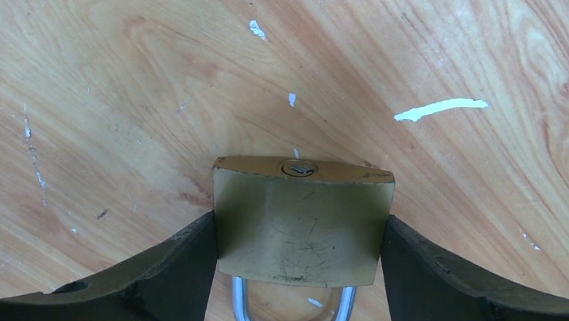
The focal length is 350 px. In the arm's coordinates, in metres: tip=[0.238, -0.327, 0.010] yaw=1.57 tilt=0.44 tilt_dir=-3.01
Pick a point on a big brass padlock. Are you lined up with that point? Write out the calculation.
Big brass padlock: at (303, 208)
Spot straight below the gripper: (300, 218)
Offset right in the image: about 0.002 m
Offset up in the image: about 0.016 m
Image right, in the arm's axes = (cos(yaw), sin(yaw)) = (cos(1.57), sin(1.57)) = (0.001, 1.000)
Image up, in the arm's axes = (-sin(yaw), cos(yaw)) = (-1.000, 0.001)
Move = offset right * image right + offset up * image up = 0.002 * (0.001, 1.000) + 0.016 * (-1.000, 0.001) = (-0.016, 0.002) m
Goal = tip + move = (0.238, -0.327) + (-0.016, 0.002) = (0.222, -0.325) m
Length of the move = sqrt((-0.016)^2 + 0.002^2) = 0.016 m
Lined up (within 0.02 m)? 0.016 < 0.02, so yes
